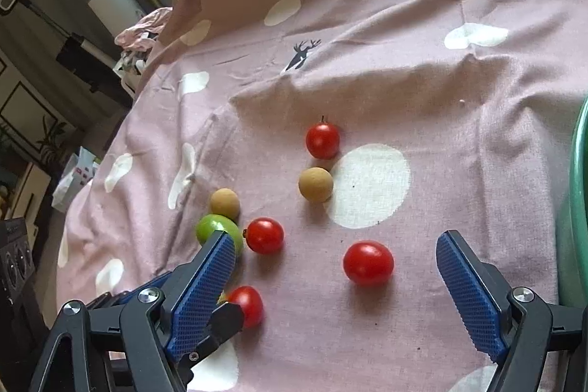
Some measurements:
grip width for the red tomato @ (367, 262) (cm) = 3.0
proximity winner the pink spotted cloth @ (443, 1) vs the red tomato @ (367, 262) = red tomato
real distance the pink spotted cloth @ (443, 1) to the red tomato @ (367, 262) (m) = 0.292
